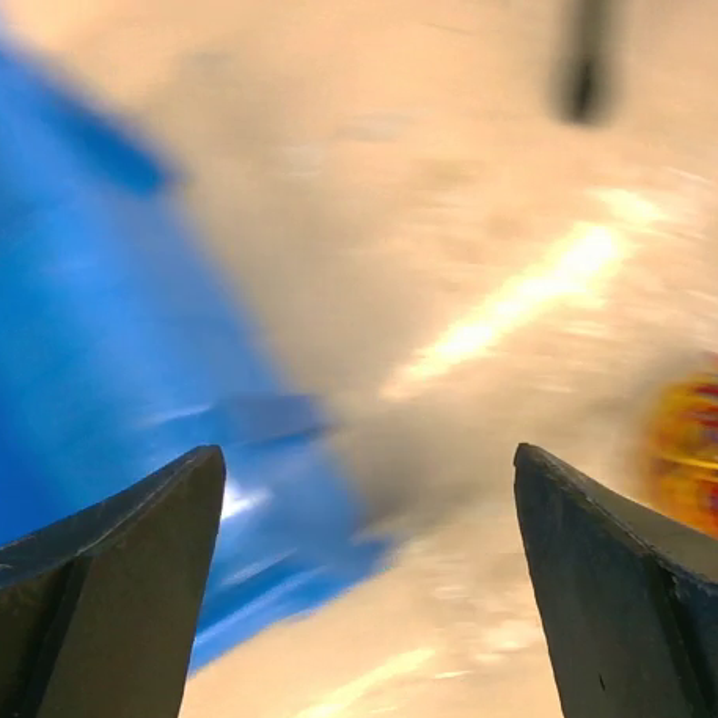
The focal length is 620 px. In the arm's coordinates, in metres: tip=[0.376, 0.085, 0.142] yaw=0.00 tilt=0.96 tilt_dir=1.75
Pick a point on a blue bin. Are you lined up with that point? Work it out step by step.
Blue bin: pixel (54, 337)
Spot straight below the gripper: (437, 444)
Error right in the image ~ -0.186 m
Error up in the image ~ 0.051 m
Image right, in the arm's axes = (cos(yaw), sin(yaw)) = (cos(0.00), sin(0.00)) = (1.000, 0.000)
Image up, in the arm's axes = (-sin(yaw), cos(yaw)) = (0.000, 1.000)
Move = error right * image right + error up * image up = -0.186 * (1.000, 0.000) + 0.051 * (0.000, 1.000) = (-0.186, 0.051) m
Goal = tip + move = (0.376, 0.085) + (-0.186, 0.051) = (0.190, 0.136) m
Distance to move = sqrt((-0.186)**2 + 0.051**2) = 0.193 m
Lined up (within 0.02 m)? 0.193 >= 0.02, so no
